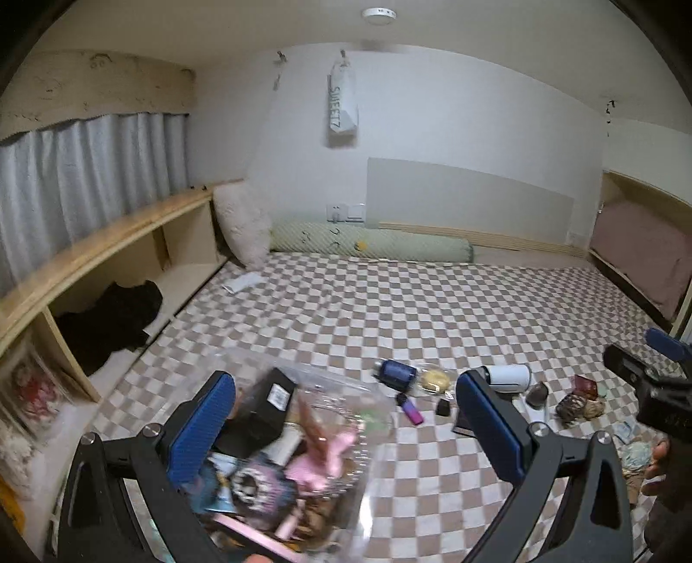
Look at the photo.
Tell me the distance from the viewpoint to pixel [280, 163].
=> Roughly 107.7 cm
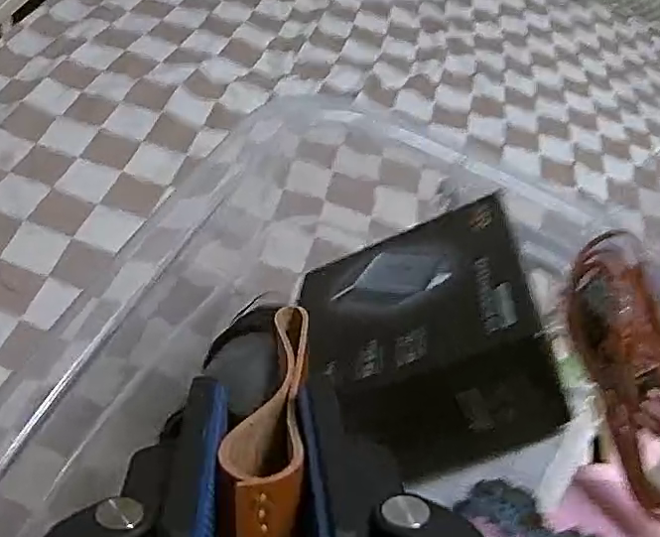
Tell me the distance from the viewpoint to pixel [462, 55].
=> Roughly 69.5 cm
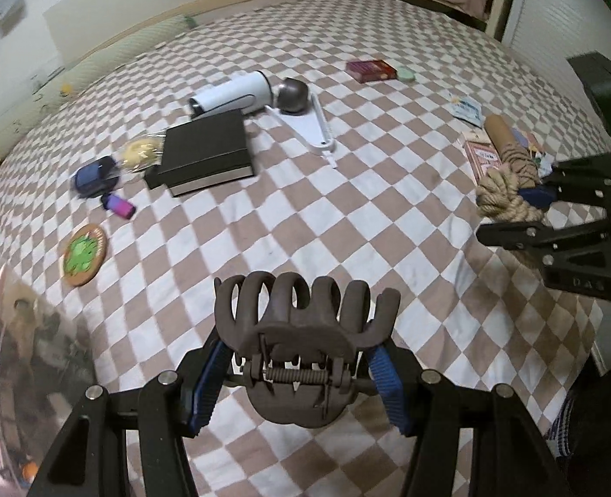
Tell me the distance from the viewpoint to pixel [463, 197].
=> Roughly 30.3 cm
